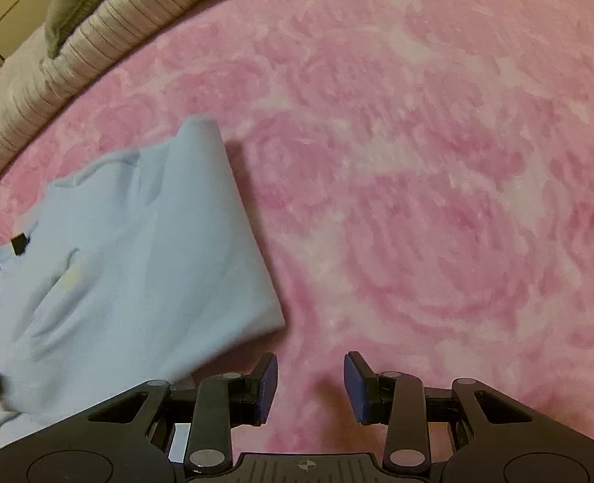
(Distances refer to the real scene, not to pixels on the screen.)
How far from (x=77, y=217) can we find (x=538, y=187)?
43.0 centimetres

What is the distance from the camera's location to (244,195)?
26.8 cm

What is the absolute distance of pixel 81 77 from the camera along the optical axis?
0.443m

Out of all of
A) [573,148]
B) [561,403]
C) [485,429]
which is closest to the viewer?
[485,429]

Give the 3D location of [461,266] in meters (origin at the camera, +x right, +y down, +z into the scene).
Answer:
(0.102, 0.013, 0.198)

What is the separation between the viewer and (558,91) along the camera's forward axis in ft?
0.727

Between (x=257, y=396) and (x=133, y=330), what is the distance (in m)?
0.178

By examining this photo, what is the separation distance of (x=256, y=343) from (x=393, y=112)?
0.206m

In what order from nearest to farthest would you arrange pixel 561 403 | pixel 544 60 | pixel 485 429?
pixel 485 429, pixel 561 403, pixel 544 60

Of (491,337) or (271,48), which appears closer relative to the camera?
(491,337)

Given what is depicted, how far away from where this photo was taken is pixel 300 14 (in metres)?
0.353

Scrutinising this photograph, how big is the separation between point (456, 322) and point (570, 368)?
0.085m

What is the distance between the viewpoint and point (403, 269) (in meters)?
0.208

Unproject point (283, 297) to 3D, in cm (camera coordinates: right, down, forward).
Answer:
(-0.9, 3.7, 22.5)

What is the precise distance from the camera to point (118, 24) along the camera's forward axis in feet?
1.335

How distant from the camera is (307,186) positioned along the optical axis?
0.833ft

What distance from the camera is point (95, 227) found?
311mm

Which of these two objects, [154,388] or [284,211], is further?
[284,211]

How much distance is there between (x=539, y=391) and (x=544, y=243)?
0.094 metres

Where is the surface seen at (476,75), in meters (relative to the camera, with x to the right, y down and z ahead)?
(0.157, -0.153, 0.252)

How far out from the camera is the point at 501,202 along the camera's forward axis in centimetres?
20.4

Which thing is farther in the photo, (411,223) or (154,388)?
(411,223)

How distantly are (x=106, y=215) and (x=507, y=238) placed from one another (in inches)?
13.70
